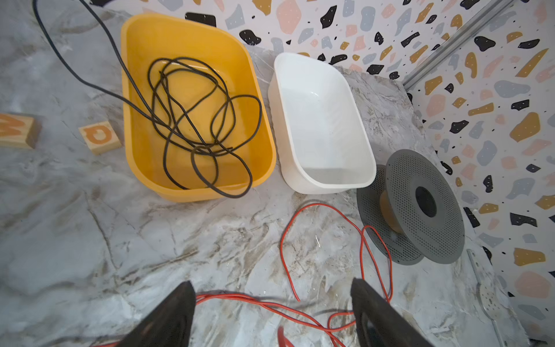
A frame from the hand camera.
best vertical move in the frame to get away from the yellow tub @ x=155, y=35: down
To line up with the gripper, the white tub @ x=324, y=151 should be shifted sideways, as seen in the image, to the left.
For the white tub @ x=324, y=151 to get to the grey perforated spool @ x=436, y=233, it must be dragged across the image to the right.
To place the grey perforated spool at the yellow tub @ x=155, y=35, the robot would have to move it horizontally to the left in the image.
